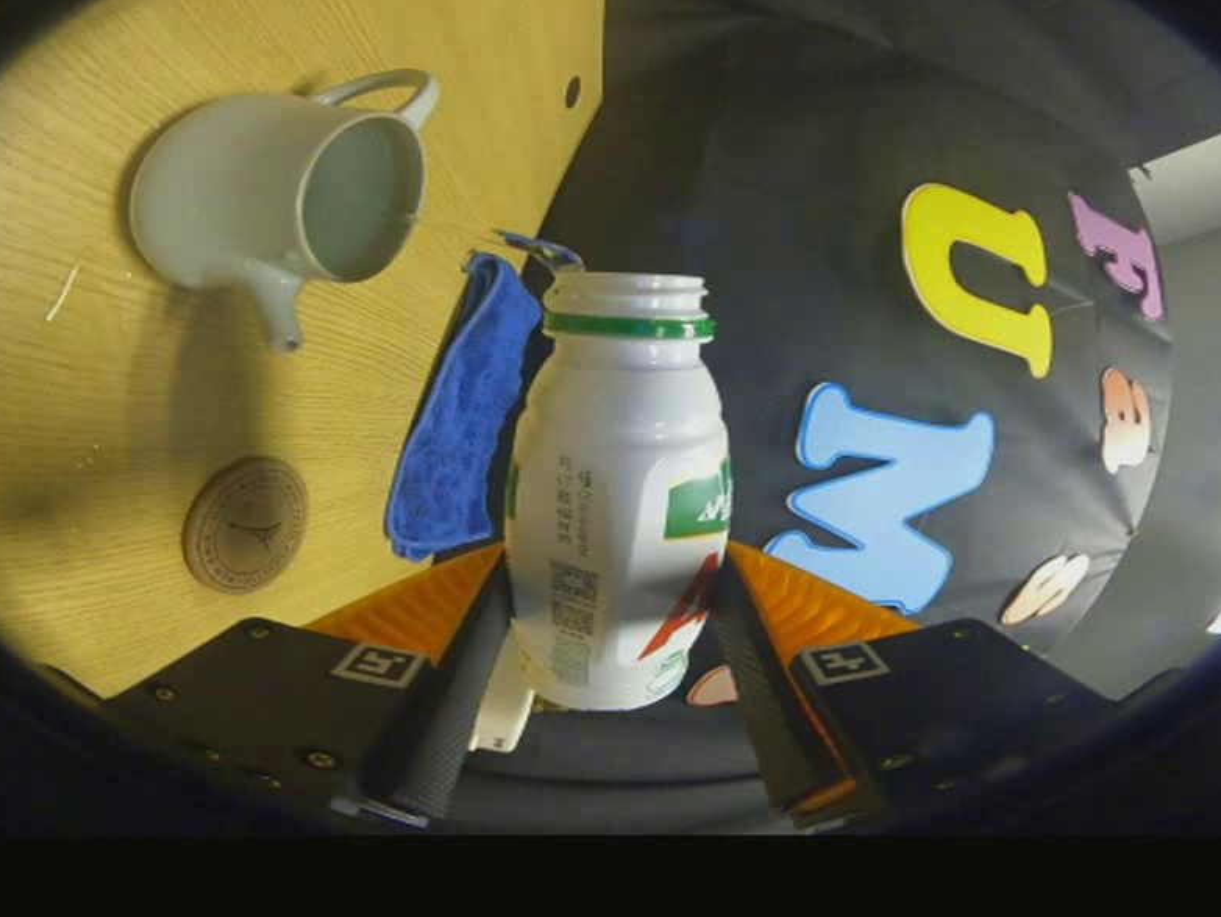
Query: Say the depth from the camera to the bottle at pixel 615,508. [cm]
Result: 10
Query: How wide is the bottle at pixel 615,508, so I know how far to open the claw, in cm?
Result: 5
